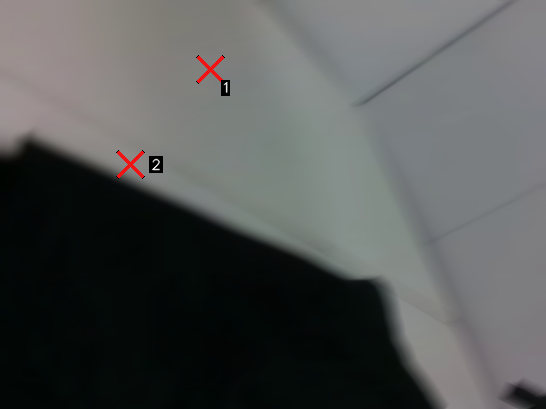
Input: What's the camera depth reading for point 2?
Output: Looks like 38.3 centimetres.
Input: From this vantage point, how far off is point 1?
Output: Around 60.7 centimetres.
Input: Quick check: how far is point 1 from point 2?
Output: Best guess: 26.1 centimetres.
